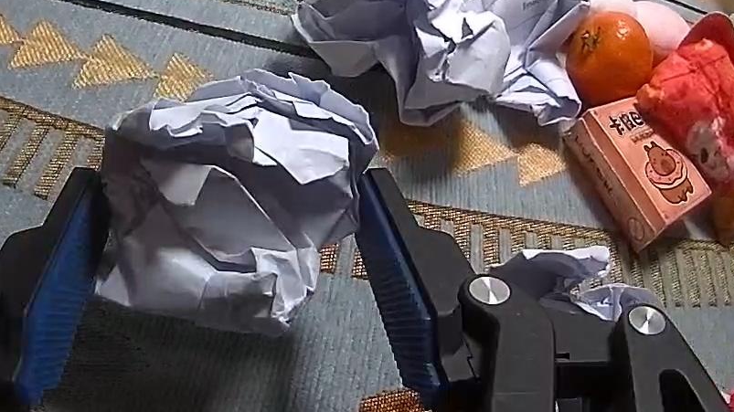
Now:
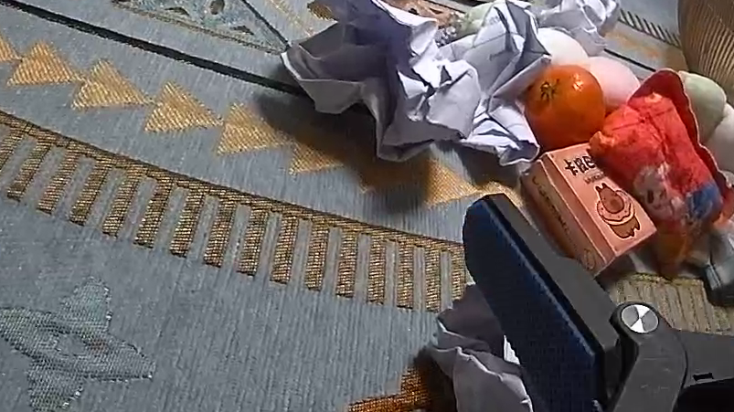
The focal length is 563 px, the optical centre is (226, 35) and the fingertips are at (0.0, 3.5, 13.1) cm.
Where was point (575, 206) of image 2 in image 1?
[621, 169]
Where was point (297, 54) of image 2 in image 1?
[308, 15]
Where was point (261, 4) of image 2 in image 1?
out of view
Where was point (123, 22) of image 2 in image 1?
out of view
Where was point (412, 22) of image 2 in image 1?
out of view
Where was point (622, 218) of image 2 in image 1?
[674, 181]
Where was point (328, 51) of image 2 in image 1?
[341, 10]
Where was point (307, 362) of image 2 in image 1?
[317, 352]
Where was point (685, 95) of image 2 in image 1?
out of view
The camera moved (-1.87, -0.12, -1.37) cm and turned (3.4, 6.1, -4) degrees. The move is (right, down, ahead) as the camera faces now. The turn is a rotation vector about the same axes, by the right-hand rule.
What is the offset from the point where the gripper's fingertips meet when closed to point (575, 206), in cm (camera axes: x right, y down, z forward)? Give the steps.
In image 1: (621, 169)
Lens distortion: too large to triangulate
Depth by eye ≈ 18.2 cm
Right of the camera ≈ 13.6 cm
Down from the camera ≈ 6.7 cm
Offset = (right, down, depth) - fingertips = (13.6, 6.7, 18.2) - (0.0, 3.5, 13.1) = (13.6, 3.2, 5.1) cm
Between the fingers? no
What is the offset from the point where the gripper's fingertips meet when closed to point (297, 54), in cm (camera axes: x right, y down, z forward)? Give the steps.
In image 1: (308, 15)
Lens distortion: small
Corrected for the turn = (308, 15) rotated by (-3.4, -6.1, 4) degrees = (248, 52)
Disparity in x = 248 - 297 = -49 px
Pixels from centre = 248 - 226 = 22 px
Depth = (focal length * move right - pixels from centre * move ahead) / disparity = (563 * (-1.87) - 22 * (-1.37)) / (-49) = (-1052.81 - (-30.14)) / (-49) = -1022.67 / (-49) = 20.9 cm
Right of the camera = (x - centre x) * depth / focal length = (297 - 226) * 20.9 / 563 = 2.6 cm
Down from the camera = (y - centre y) * depth / focal length = (54 - 35) * 20.9 / 563 = 0.7 cm
Offset = (right, down, depth) - fingertips = (2.6, 0.7, 20.9) - (0.0, 3.5, 13.1) = (2.6, -2.8, 7.8) cm
Between the fingers? no
